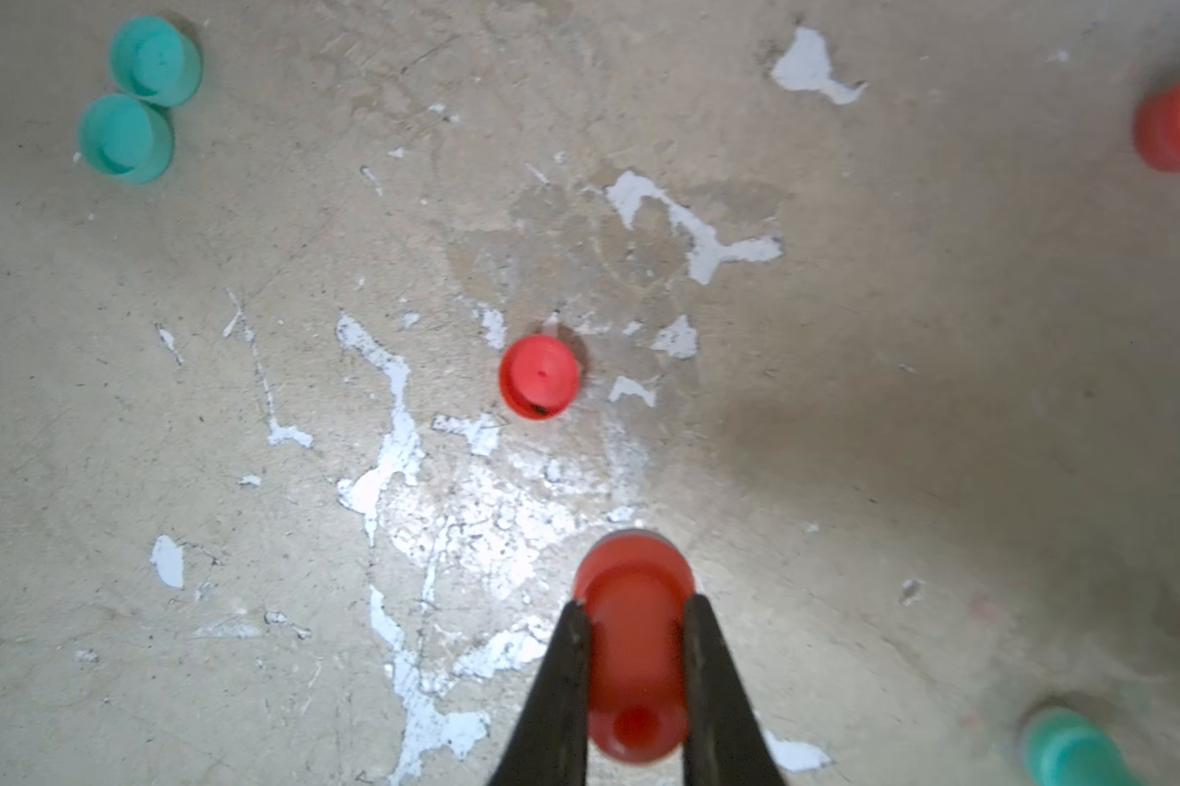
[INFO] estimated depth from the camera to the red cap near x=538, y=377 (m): 0.169
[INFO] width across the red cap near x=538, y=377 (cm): 2.7
